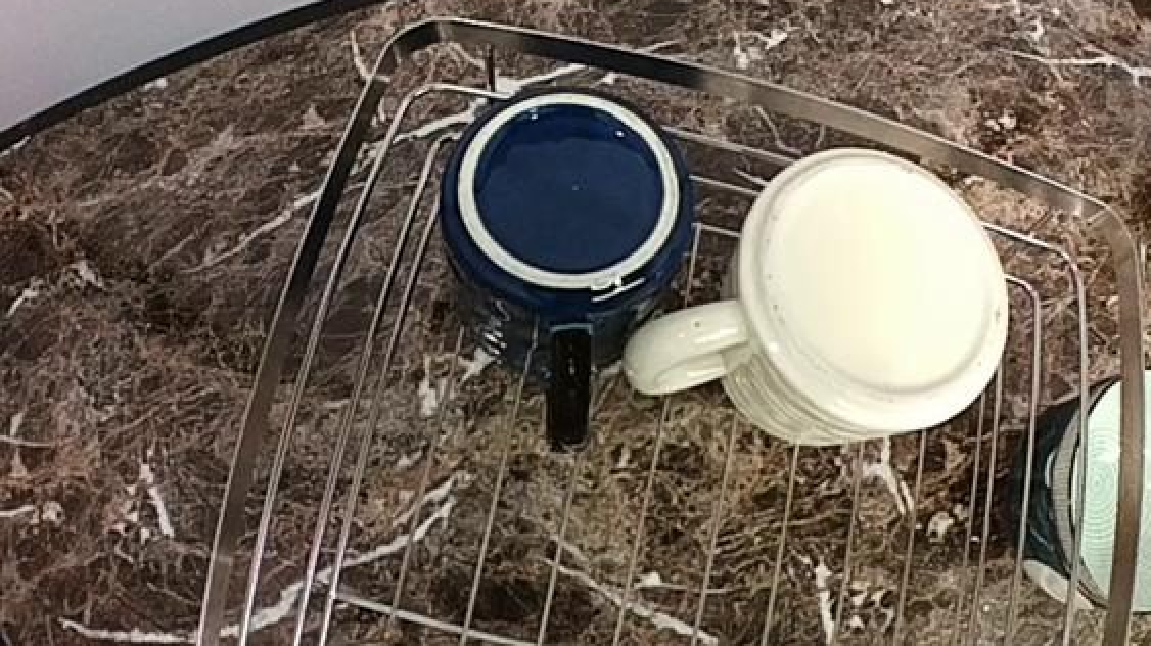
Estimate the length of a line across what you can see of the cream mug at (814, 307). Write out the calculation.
Physical span ≈ 8.9 cm
Edges: (740, 241), (942, 423)
Apparent span = √((942 − 740)² + (423 − 241)²) = 272 px
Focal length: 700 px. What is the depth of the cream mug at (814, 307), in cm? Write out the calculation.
Distance from the camera = focal length × physical span ÷ apparent span = 700 × 8.9 ÷ 272 = 22.9 cm
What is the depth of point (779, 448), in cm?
31.7
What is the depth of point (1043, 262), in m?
0.363
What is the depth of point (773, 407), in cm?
23.6
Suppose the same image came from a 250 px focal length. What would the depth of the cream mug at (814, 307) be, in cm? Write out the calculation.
Distance from the camera = focal length × physical span ÷ apparent span = 250 × 8.9 ÷ 272 = 8.2 cm
